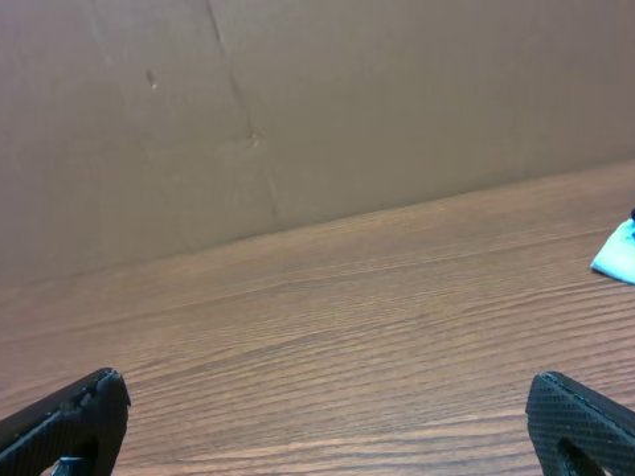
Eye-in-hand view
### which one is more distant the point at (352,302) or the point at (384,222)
The point at (384,222).

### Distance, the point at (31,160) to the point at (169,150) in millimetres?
199 mm.

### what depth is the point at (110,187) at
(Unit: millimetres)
626 mm.

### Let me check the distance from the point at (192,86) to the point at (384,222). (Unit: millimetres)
311 mm.

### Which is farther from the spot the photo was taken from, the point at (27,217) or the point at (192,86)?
The point at (27,217).

